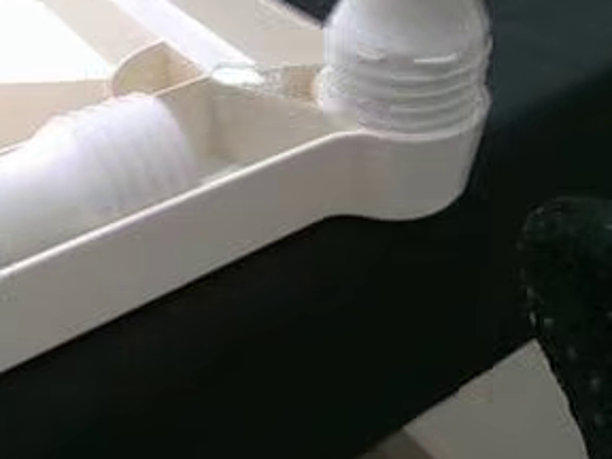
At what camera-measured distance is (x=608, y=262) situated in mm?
88

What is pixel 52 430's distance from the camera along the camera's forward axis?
0.224m

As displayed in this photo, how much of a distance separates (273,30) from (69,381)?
16.2 centimetres

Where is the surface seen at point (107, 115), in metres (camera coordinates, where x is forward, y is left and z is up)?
(0.248, 0.057, 0.033)

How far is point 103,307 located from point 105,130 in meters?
0.050

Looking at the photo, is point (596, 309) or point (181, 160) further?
point (181, 160)

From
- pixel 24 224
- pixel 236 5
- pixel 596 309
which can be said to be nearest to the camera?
pixel 596 309

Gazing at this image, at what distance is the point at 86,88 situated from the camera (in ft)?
0.935

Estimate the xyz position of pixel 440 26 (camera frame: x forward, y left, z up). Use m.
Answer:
(0.264, -0.040, 0.060)

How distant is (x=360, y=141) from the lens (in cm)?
27.3

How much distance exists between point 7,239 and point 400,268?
0.419ft

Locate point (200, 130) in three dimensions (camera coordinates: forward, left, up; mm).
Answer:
(291, 35, 33)

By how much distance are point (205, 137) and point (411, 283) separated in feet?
0.274

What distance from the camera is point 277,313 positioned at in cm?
26.3

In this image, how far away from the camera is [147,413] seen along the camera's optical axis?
239 millimetres

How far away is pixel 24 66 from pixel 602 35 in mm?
246

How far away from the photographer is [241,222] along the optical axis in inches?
10.17

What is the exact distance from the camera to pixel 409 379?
1.043 feet

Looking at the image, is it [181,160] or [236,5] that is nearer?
[181,160]

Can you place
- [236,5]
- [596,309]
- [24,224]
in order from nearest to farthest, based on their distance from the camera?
[596,309] → [24,224] → [236,5]

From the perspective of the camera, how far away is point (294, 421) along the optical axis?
28.1 cm

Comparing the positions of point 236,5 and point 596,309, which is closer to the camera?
point 596,309

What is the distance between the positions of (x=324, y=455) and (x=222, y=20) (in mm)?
174
